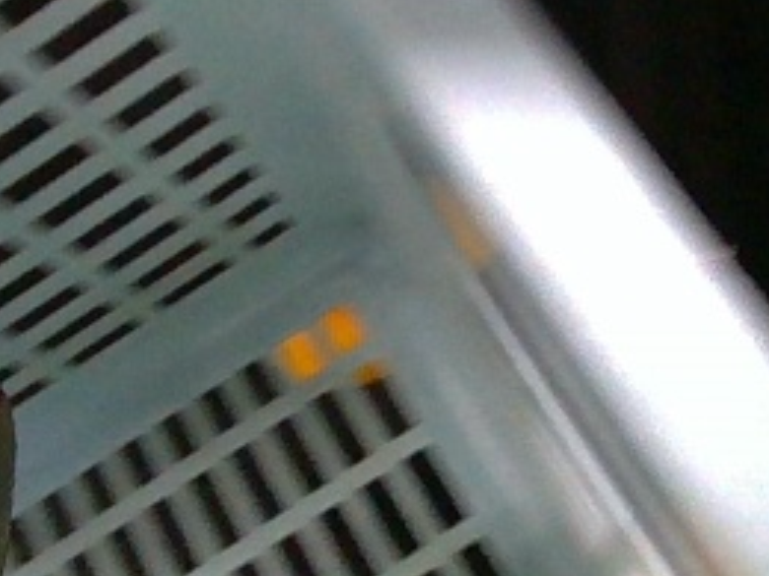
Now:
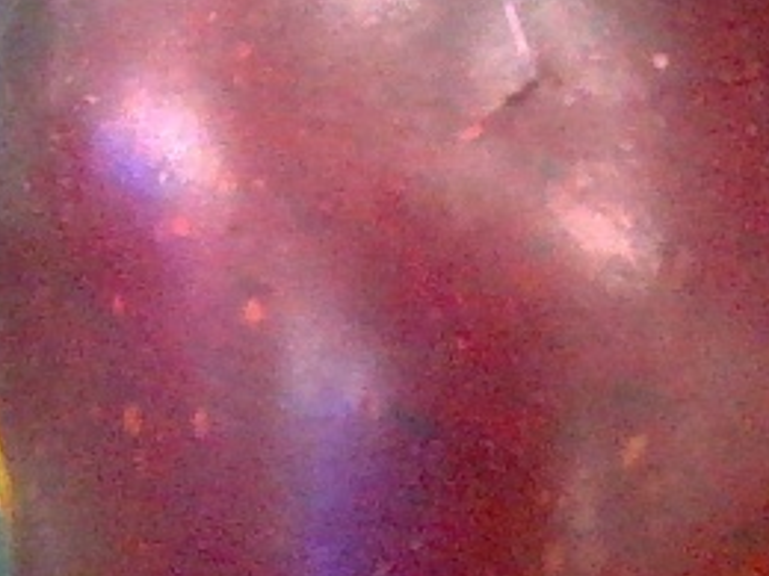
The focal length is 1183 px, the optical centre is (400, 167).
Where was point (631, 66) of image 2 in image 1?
out of view
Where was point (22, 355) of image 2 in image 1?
moved
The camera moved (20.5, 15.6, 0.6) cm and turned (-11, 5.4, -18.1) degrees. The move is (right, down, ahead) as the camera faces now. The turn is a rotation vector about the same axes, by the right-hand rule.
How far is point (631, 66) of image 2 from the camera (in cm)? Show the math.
Same point in image 1: out of view, so can't triangulate
Estimated depth ~ 5.9 cm
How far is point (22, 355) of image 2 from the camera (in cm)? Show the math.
Same point in image 1: it moved, so can't triangulate
Estimated depth ~ 6.5 cm
